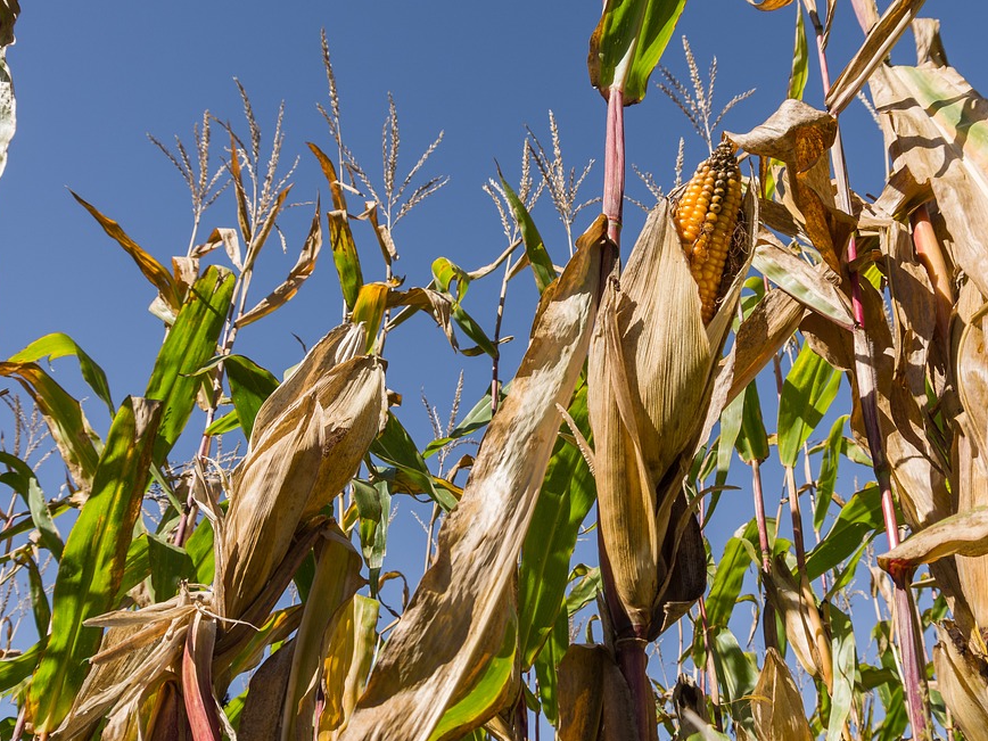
Q1. How much distance separates the camera from the yellow corn cob in cm?
A1. Around 63.4 cm.

Q2. What length does the corn husk seen at column 650, row 414 have in cm?
A2. Around 21.6 cm.

Q3. Please work out how wide the yellow corn cob is. I need it in cm.
A3. Around 3.8 cm.

Q4. dist the green corn leaf seen at column 95, row 561 to the yellow corn cob seen at column 709, row 223 in cm?
A4. Around 48.1 cm.

Q5. what is distance of the corn husk seen at column 650, row 414 to the camera
I need it in cm.
A5. Around 51.5 cm.

